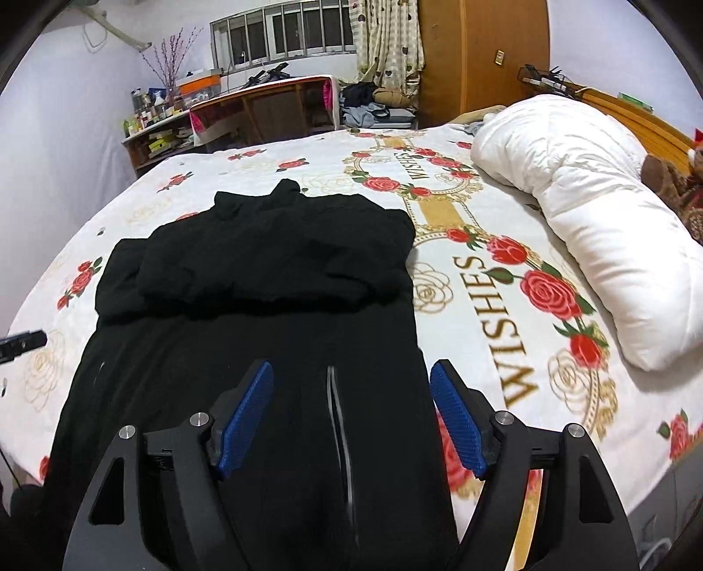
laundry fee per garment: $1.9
[request] Estimate how far from the lens the white bedspread at pixel (483,308) is. A rough figure will do. Say it as you would aloud.
[reply] Thirty-five centimetres
[request] What distance separates the spot at (309,149) from the camera? A rough figure will do. Say it as you would aloud.
[reply] Ninety-four centimetres
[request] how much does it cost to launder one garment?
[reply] it costs $1.9 per garment.
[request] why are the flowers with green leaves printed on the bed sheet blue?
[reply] they're not blue, they're red
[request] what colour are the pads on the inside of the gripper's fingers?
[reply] blue
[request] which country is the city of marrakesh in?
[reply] morocco
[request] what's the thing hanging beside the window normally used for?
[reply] blocking light and giving privacy
